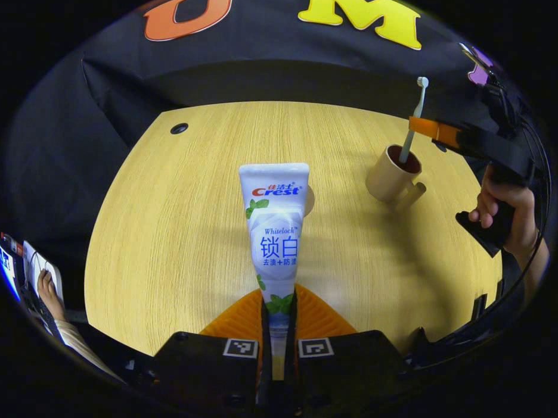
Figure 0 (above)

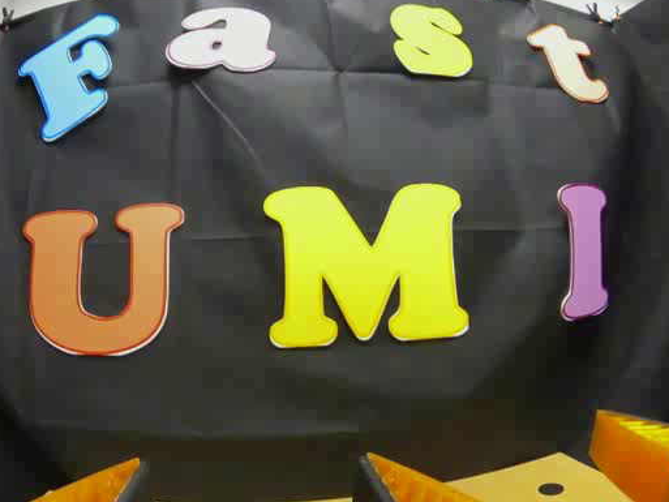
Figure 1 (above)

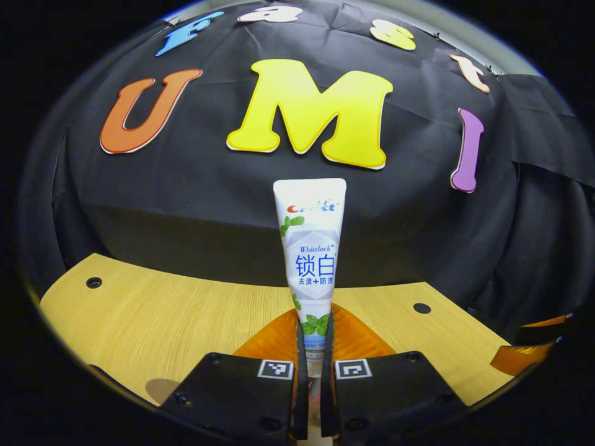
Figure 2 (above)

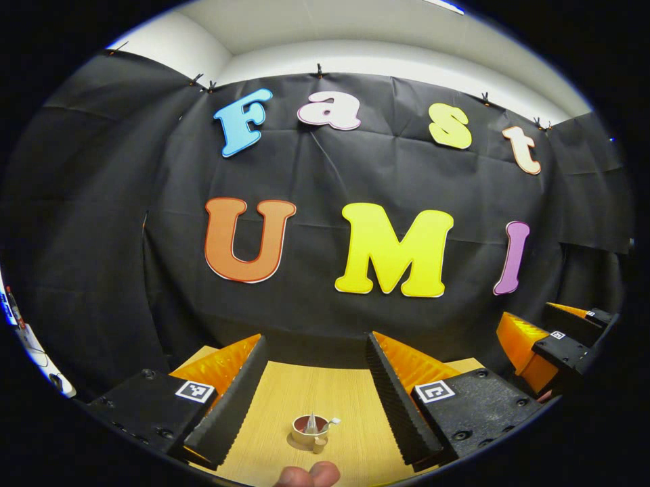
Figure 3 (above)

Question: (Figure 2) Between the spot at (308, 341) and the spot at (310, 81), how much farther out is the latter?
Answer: 238 millimeters

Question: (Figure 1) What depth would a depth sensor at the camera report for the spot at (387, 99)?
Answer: 695 millimeters

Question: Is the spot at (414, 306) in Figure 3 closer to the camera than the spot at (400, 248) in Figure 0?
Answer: no

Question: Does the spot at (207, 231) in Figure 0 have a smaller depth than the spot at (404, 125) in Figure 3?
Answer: yes

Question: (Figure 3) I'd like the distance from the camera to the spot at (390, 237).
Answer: 613 millimeters

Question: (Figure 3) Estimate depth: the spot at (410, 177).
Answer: 617 millimeters

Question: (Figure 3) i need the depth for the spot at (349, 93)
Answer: 638 millimeters

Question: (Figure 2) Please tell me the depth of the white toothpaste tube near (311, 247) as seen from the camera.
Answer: 97 millimeters

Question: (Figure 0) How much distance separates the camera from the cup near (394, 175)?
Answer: 276 millimeters

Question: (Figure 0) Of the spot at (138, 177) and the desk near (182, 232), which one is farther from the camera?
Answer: the spot at (138, 177)

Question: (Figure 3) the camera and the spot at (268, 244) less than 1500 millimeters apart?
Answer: yes

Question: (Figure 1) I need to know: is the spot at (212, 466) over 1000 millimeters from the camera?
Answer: no

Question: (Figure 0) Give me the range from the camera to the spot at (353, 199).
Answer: 342 millimeters

